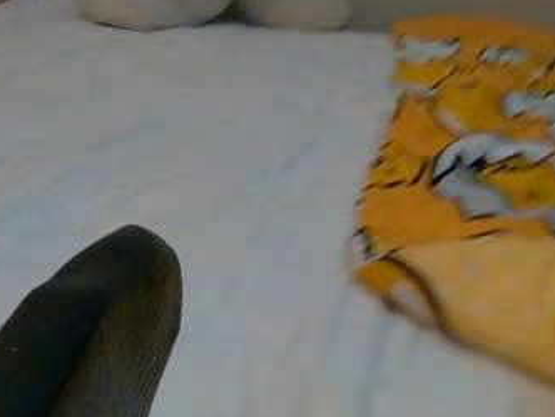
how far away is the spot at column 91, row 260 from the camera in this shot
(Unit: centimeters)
9 centimetres.
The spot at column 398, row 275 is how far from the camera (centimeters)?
41 centimetres.
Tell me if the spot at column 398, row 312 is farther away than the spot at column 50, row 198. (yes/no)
No.
